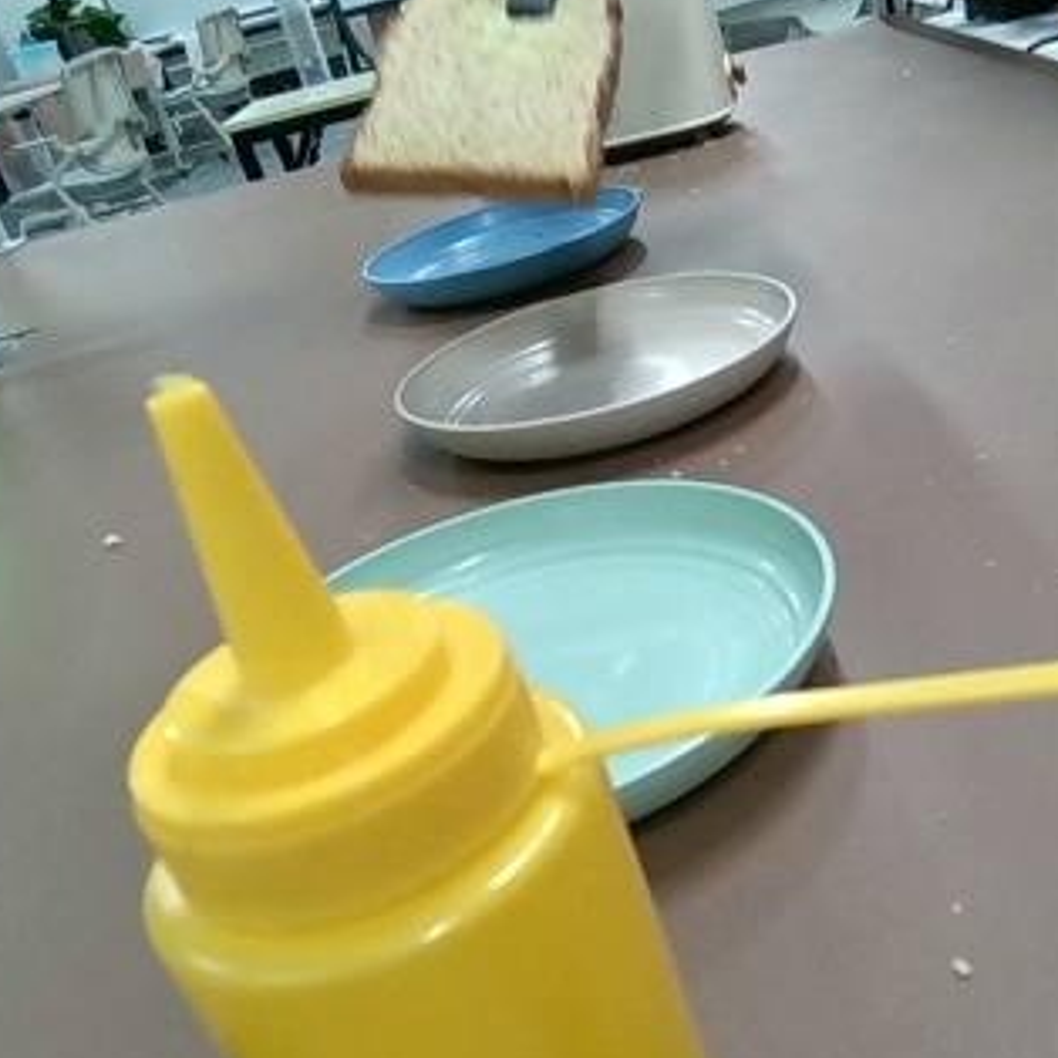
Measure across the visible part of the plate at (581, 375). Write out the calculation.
True size ~ 19.2 cm
Opposite edges: (403, 420), (794, 318)
Apparent size = sqrt((794 - 403)**2 + (420 - 318)**2) = 404 px
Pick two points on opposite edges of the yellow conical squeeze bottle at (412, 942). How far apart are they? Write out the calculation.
True size ~ 4.4 cm
Opposite edges: (200, 1016), (640, 864)
Apparent size = sqrt((640 - 200)**2 + (1016 - 864)**2) = 466 px
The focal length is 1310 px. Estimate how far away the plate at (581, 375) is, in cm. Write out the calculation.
Depth = focal length * true size / apparent size = 1310 * 19.2 / 404 = 62.3 cm
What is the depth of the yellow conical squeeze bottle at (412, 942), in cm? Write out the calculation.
Depth = focal length * true size / apparent size = 1310 * 4.4 / 466 = 12.4 cm
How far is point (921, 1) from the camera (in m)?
1.608
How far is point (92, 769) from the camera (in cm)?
43.2
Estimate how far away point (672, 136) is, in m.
1.175
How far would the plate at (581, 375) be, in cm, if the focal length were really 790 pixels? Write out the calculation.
Depth = focal length * true size / apparent size = 790 * 19.2 / 404 = 37.5 cm
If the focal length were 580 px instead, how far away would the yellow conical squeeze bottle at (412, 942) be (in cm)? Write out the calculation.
Depth = focal length * true size / apparent size = 580 * 4.4 / 466 = 5.5 cm
